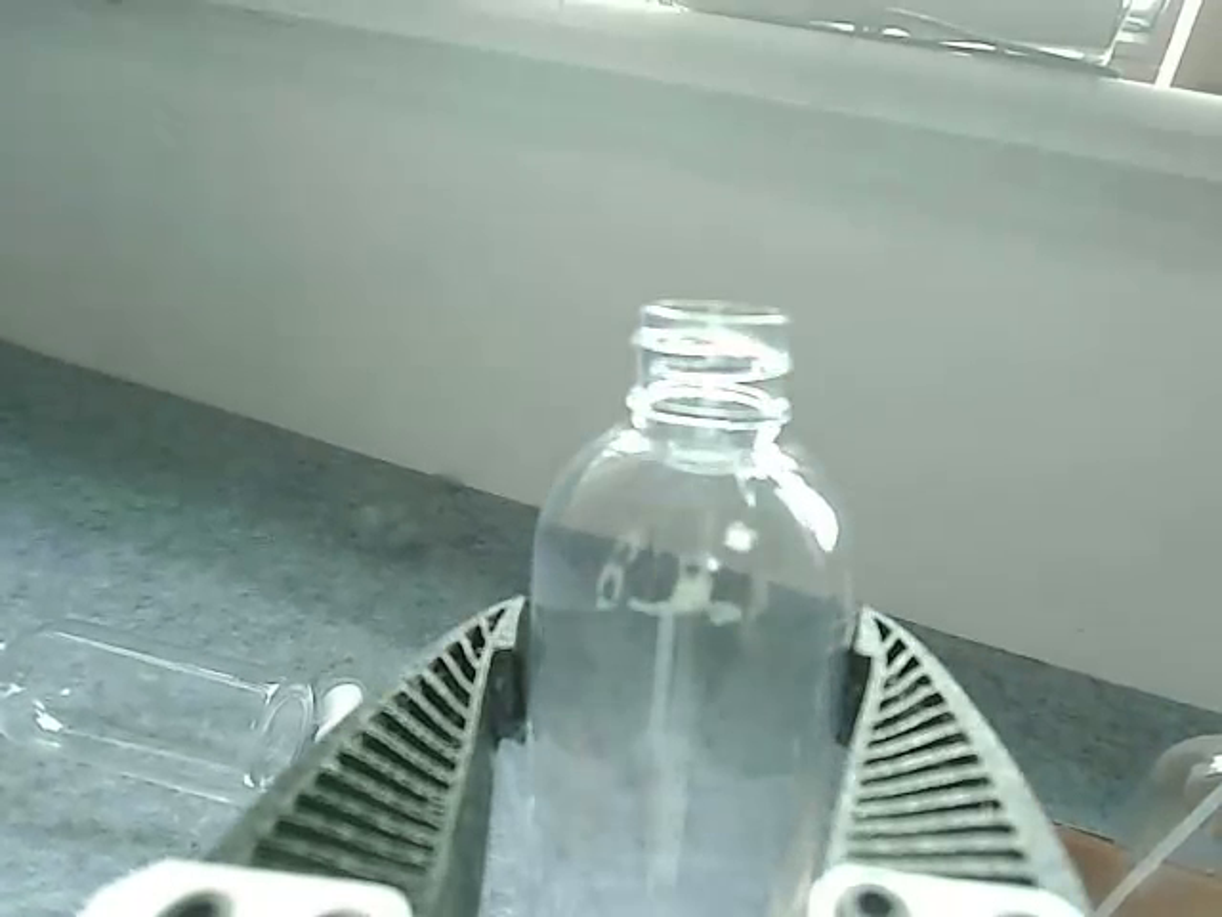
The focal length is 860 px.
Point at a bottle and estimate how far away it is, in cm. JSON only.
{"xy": [694, 619], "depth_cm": 10.7}
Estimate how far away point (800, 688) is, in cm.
11.1
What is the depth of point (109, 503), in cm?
43.7
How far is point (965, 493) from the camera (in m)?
0.435
